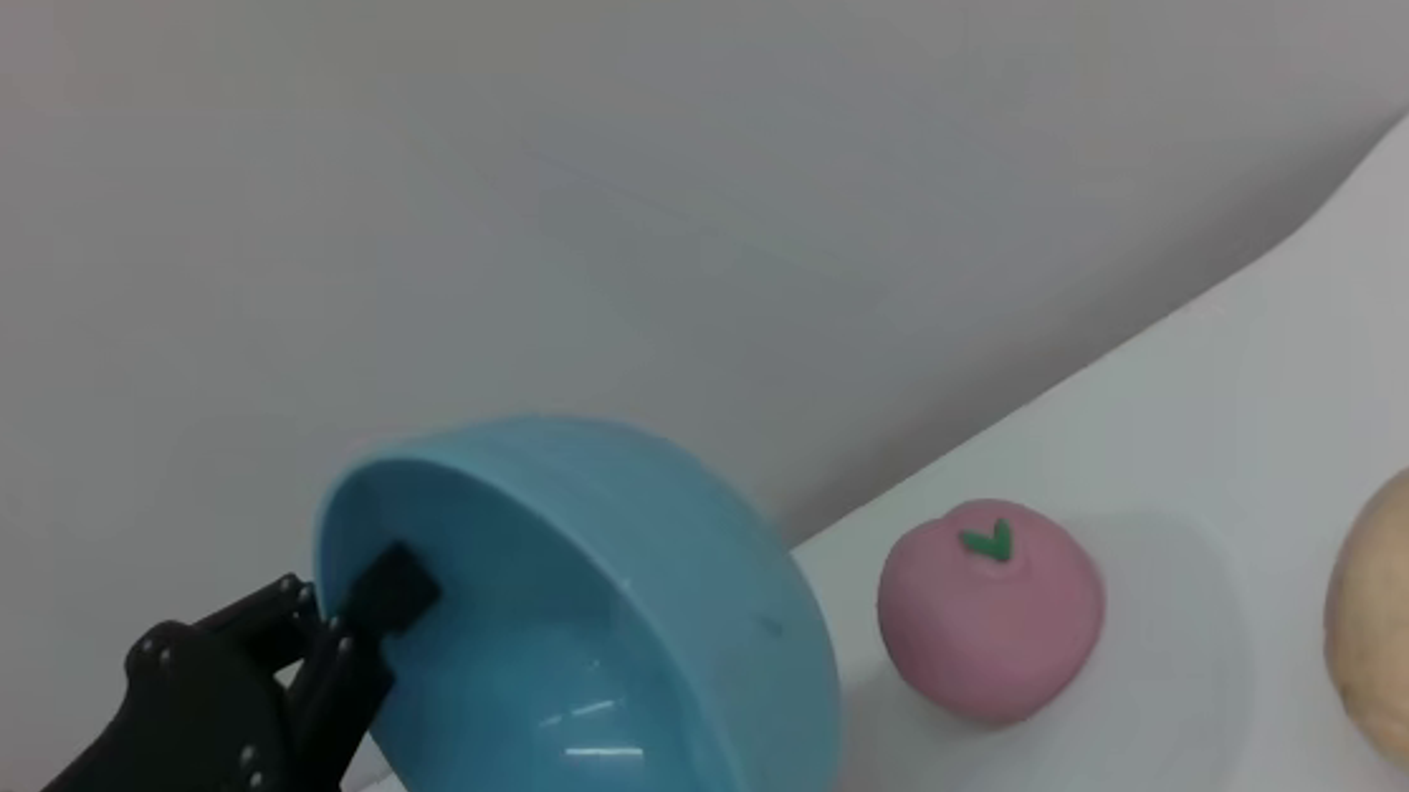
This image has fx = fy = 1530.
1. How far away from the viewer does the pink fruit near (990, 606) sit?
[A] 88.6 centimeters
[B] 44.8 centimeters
B
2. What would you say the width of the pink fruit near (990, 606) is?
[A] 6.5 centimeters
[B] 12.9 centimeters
A
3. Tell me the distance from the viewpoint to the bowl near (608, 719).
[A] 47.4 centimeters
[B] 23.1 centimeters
A
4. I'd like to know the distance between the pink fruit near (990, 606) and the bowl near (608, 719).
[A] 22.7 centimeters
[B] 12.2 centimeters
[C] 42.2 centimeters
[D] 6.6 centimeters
B
